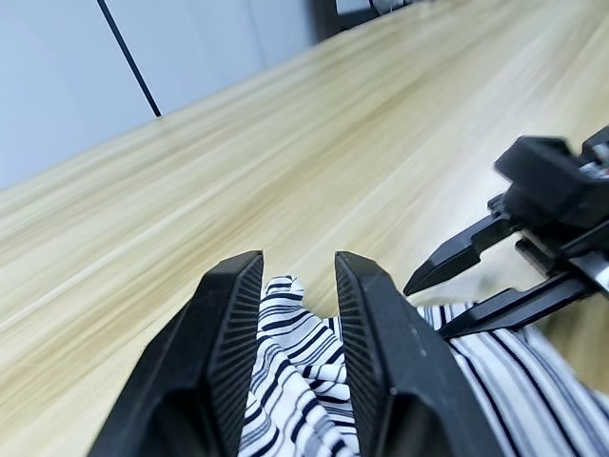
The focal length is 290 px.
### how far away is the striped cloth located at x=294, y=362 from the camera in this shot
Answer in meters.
0.183 meters, roughly.

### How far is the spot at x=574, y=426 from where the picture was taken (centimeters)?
About 13.0 centimeters.

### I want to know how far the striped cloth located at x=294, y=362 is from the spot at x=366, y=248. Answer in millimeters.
About 120 millimeters, straight-line.

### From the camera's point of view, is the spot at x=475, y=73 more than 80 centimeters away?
No.

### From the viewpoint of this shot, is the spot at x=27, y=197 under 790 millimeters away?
Yes.

